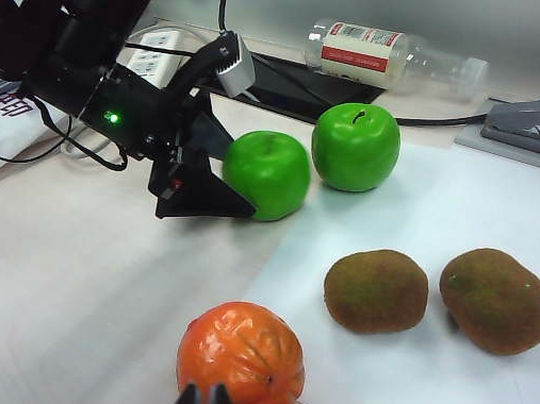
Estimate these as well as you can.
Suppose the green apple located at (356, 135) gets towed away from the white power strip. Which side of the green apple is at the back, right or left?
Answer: Left.
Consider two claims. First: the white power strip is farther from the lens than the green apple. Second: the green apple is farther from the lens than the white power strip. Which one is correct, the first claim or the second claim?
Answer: The first claim.
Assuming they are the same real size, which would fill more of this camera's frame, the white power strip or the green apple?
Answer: The green apple.
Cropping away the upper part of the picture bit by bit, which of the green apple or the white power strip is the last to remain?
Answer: The green apple.
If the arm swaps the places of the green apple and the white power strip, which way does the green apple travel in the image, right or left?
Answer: Left.
